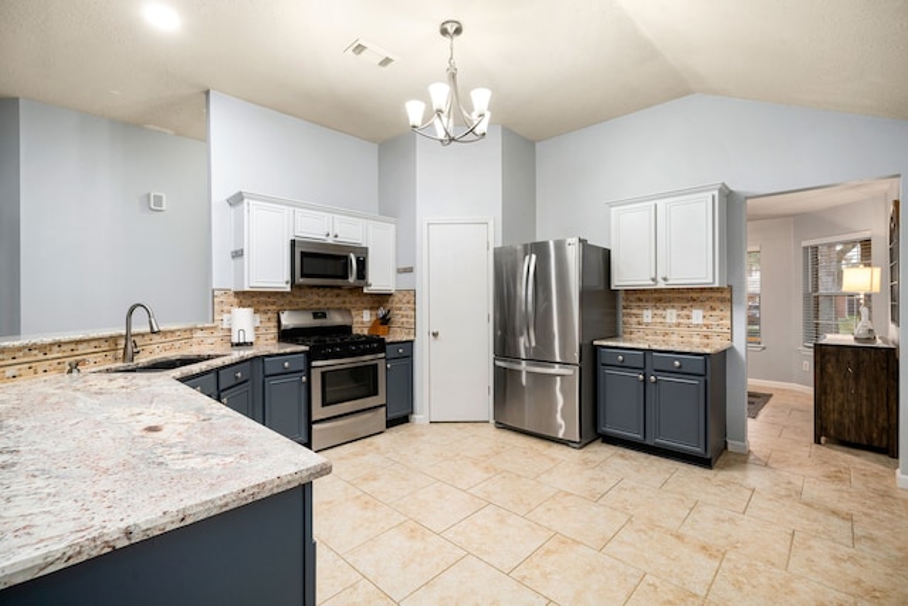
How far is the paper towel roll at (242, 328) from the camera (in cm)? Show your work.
Endpoints: (241, 307), (243, 345)
True size: about 31.5 cm
Apparent size = sqrt((243 - 241)^2 + (345 - 307)^2) = 38 px
Focal length: about 430 px
Depth = focal length * true size / apparent size = 430 * 31.5 / 38 = 356.4 cm
